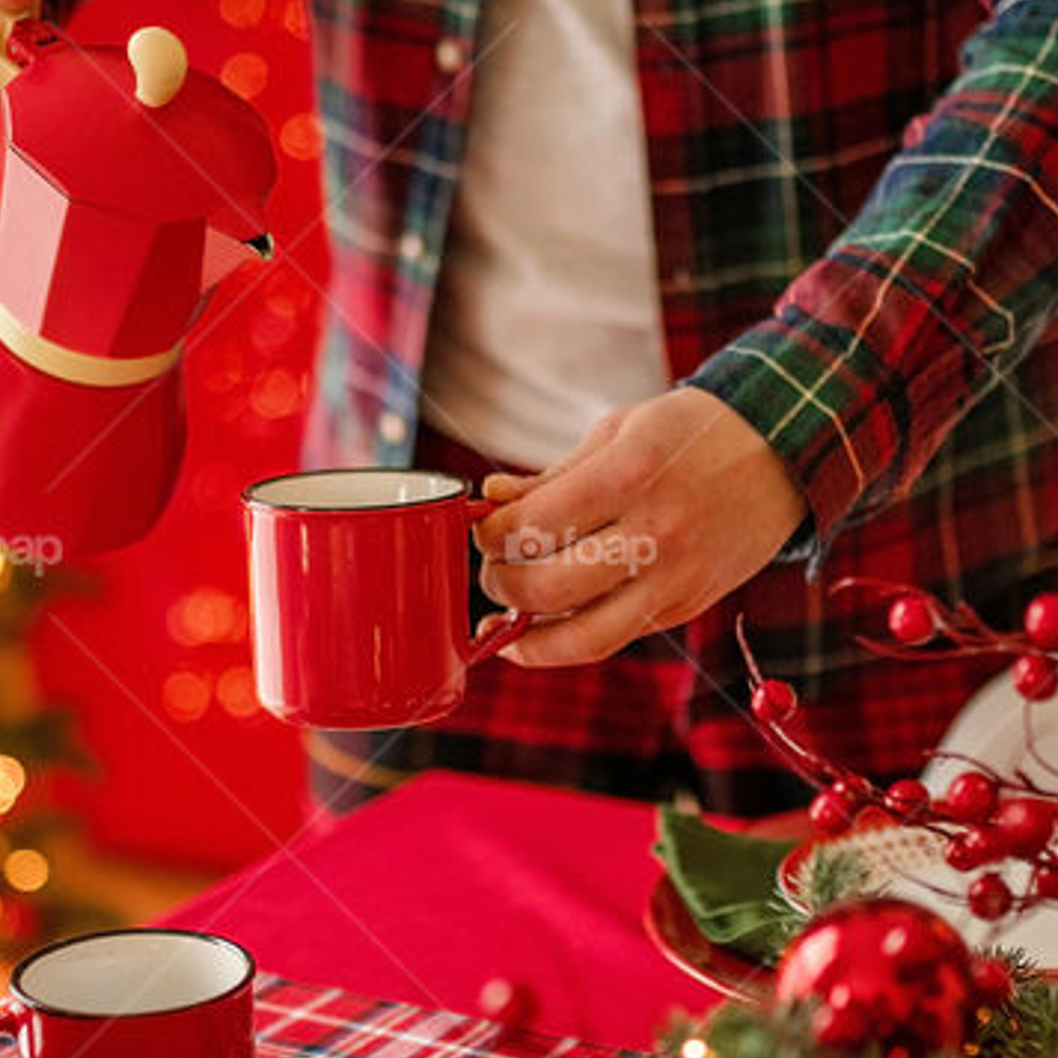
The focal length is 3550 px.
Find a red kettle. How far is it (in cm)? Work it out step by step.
Location: (87, 283)
Edges: (28, 557), (147, 28)
Apparent span = sqrt((147 - 28)^2 + (557 - 28)^2) = 542 px
Real span: about 17.9 cm
Distance from the camera = focal length * real span / apparent span = 3550 * 17.9 / 542 = 117.2 cm
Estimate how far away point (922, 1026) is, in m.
0.955
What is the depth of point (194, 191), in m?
1.134
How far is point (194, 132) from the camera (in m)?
1.139
